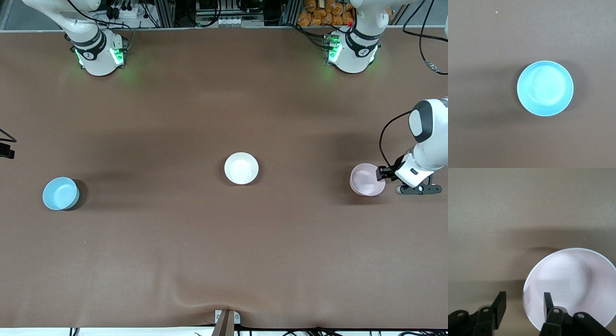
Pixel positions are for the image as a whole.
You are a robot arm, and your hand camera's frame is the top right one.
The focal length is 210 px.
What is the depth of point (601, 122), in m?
0.509
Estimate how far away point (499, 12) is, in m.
0.442
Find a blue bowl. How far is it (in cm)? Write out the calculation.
Location: (545, 88)
Endpoints: (516, 88), (573, 88)
Size in pixels = 573 - 516 = 57 px
True size: about 12.5 cm
Distance = focal length * true size / size in pixels = 210 * 12.5 / 57 = 46.1 cm
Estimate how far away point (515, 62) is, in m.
0.473
